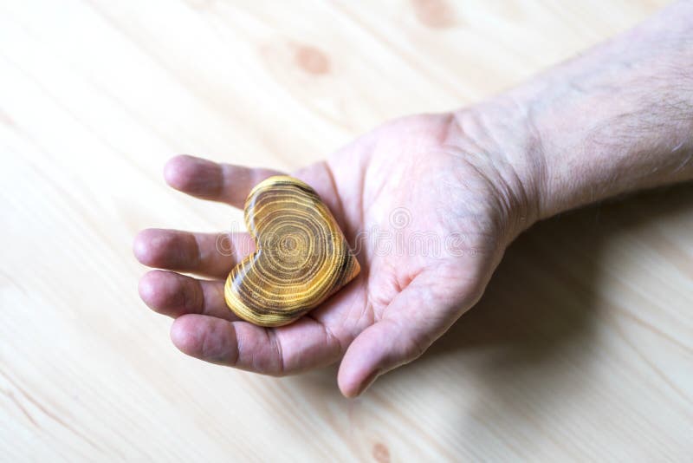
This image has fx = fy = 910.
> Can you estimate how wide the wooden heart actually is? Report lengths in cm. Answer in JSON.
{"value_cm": 5.9}
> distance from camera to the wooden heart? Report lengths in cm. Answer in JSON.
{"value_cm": 37.6}
